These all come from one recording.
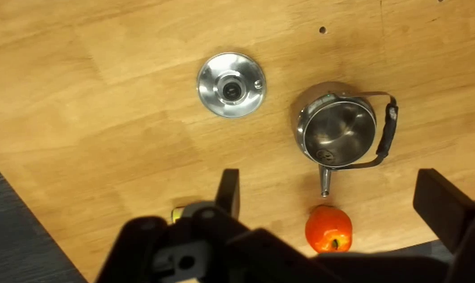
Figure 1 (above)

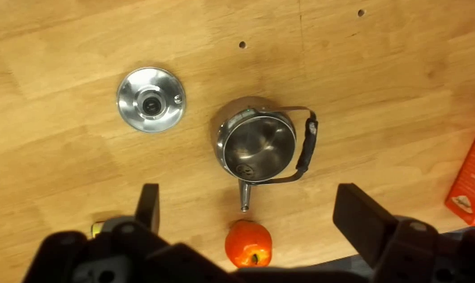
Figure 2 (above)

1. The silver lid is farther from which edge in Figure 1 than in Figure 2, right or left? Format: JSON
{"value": "left"}
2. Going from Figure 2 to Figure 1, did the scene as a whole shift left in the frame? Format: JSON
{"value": "no"}
